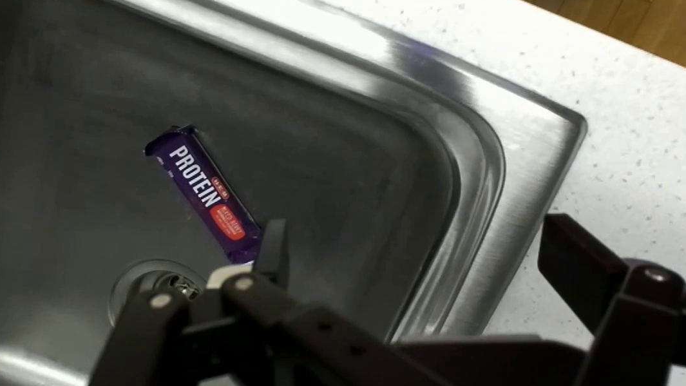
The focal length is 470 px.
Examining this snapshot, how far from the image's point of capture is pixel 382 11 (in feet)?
0.853

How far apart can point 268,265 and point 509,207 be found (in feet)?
0.660

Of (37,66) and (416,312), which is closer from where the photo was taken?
(416,312)

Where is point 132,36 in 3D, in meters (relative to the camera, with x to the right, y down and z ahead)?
(-0.177, -0.132, 0.385)

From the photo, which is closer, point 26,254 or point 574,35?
point 574,35

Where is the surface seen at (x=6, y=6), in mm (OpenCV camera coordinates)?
(-252, -140, 339)

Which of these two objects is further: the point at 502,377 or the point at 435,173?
the point at 435,173

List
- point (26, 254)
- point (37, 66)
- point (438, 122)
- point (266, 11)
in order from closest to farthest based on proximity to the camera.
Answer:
point (266, 11)
point (438, 122)
point (37, 66)
point (26, 254)

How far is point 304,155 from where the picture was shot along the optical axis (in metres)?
0.415

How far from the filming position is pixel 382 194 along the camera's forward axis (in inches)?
16.56

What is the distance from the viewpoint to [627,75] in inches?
10.40

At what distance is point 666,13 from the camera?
104.6cm

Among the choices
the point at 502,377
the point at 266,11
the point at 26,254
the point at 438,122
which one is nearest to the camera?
the point at 502,377

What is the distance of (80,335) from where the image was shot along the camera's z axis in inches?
19.14

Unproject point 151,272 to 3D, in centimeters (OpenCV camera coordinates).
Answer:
(-19.0, 7.9, 46.2)

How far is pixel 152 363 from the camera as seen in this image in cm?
8.6

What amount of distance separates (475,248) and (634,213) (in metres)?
0.094

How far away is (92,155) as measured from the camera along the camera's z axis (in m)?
0.423

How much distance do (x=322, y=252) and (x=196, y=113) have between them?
17.1 centimetres

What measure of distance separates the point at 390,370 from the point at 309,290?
38.6 centimetres

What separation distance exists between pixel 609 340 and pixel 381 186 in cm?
33.4

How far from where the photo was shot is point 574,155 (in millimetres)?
277

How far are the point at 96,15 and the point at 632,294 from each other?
0.418m
